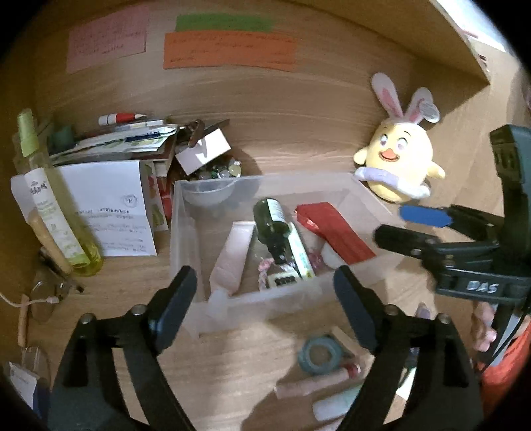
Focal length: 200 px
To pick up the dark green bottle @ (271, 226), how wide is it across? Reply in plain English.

Probably around 4.0 centimetres.

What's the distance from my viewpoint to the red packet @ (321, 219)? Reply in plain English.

About 27.5 centimetres from the camera.

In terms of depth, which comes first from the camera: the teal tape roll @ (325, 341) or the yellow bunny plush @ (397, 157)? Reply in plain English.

The teal tape roll is closer to the camera.

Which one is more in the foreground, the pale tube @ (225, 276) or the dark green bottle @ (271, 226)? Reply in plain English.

The pale tube, it seems.

